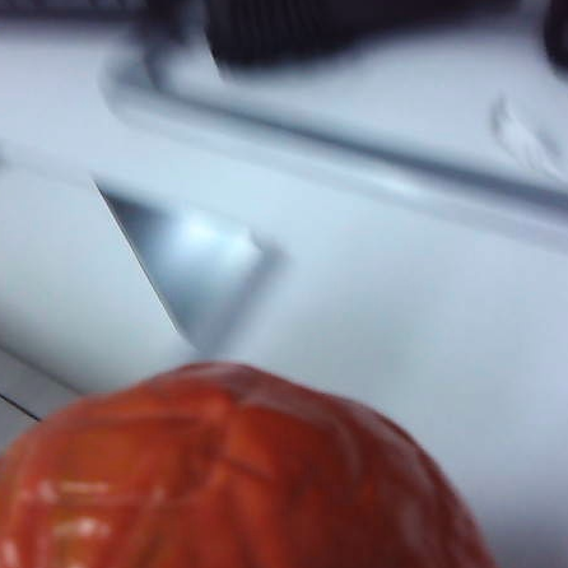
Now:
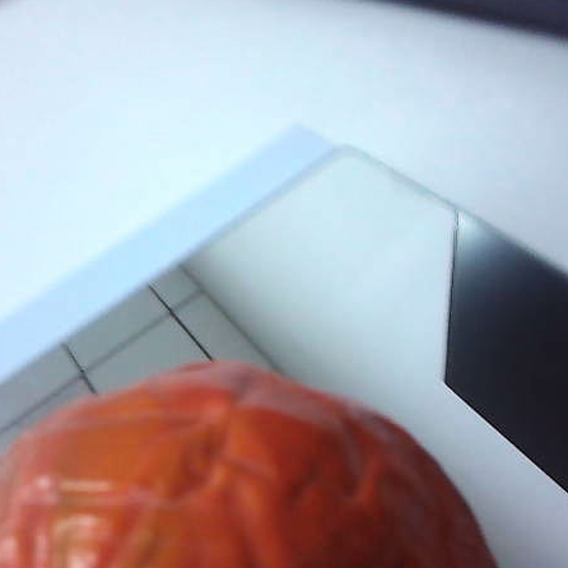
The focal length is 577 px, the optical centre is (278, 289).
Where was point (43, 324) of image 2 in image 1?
out of view
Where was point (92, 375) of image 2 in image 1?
out of view
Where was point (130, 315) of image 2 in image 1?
out of view
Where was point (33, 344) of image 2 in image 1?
out of view
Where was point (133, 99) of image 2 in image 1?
out of view
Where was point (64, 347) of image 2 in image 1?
out of view
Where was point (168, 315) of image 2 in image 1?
out of view
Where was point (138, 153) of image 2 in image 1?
out of view
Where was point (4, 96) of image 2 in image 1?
out of view
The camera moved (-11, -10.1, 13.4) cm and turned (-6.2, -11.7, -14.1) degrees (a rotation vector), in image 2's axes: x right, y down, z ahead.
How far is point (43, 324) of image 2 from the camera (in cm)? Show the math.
Same point in image 1: out of view, so can't triangulate
Estimated depth ≈ 18.3 cm
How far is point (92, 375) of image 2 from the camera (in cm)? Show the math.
Same point in image 1: out of view, so can't triangulate
Estimated depth ≈ 16.6 cm
